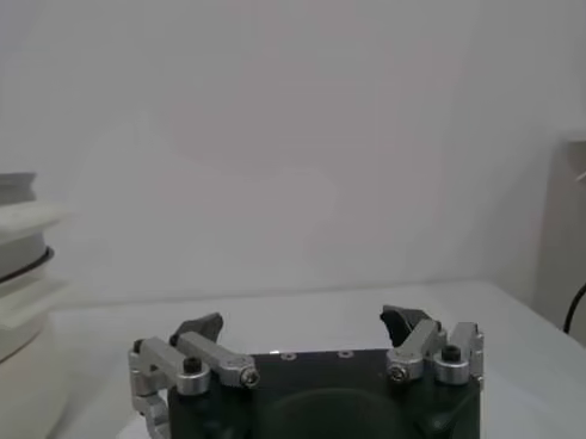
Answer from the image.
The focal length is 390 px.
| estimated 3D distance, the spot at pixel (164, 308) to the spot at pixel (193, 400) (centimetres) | 51.5 |
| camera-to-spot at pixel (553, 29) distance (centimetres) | 54.8 |
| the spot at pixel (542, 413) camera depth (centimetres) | 31.1 |
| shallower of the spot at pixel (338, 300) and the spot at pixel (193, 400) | spot at pixel (193, 400) |
